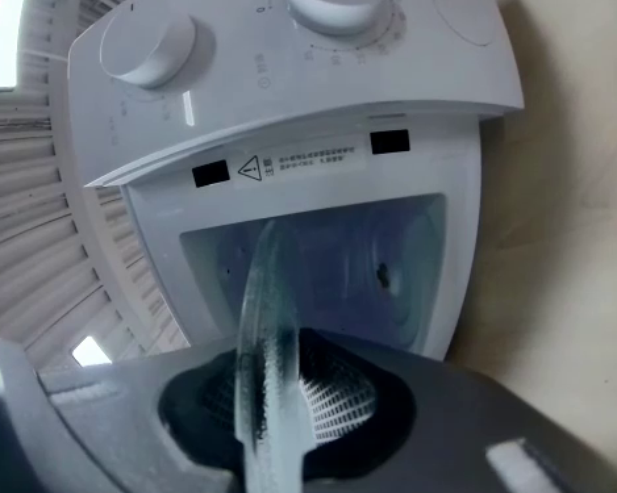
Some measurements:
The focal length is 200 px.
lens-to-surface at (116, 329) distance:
1.3 m.
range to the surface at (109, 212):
1.4 m.
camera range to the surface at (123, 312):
1.3 m.
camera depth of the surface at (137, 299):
1.4 m.
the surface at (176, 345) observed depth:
2.1 m.
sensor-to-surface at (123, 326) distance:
1.4 m.
